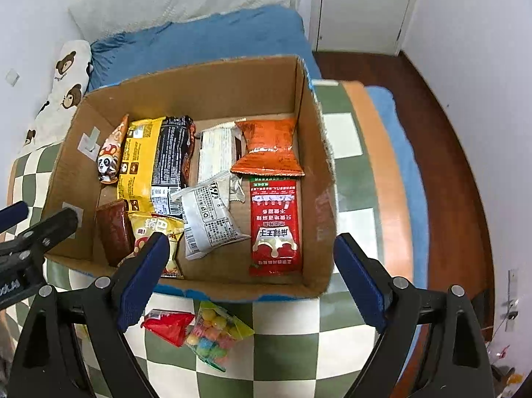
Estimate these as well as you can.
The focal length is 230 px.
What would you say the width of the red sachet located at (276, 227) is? I'd say 5.4 cm.
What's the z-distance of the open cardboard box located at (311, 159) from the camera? Looks like 21.2 cm.
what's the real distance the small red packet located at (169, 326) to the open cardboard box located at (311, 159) About 25.9 cm, straight-line.
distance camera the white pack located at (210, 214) Roughly 24.1 cm from the viewpoint.
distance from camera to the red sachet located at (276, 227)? Looks like 24.2 cm.
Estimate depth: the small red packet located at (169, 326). Depth: 22.2 cm.
